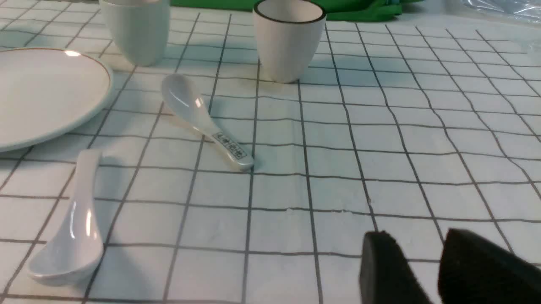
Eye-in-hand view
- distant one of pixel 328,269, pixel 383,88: pixel 383,88
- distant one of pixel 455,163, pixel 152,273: pixel 455,163
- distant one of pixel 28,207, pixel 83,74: pixel 83,74
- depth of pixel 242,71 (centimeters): 44.8
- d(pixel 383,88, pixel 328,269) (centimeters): 25.5
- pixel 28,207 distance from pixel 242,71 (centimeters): 25.9
